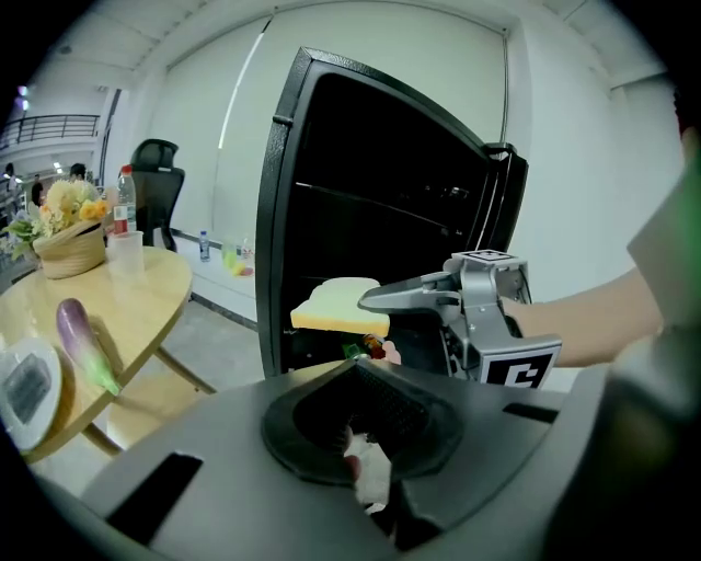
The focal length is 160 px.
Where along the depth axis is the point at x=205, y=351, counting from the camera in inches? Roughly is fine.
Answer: About 30 inches.
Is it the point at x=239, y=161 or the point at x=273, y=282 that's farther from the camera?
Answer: The point at x=239, y=161.
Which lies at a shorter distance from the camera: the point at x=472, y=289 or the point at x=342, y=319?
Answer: The point at x=472, y=289.
